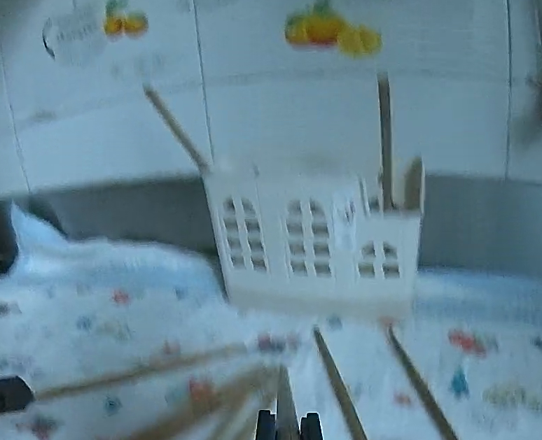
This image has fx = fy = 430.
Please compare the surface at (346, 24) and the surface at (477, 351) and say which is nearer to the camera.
It looks like the surface at (477, 351) is nearer.
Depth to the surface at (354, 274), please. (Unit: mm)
Around 379mm.
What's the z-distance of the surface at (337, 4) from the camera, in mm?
I'd say 408mm.
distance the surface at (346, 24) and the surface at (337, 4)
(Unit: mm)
24mm or so.
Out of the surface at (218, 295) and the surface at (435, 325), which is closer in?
The surface at (435, 325) is nearer the lens.
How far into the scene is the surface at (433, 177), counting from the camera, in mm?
About 431mm.
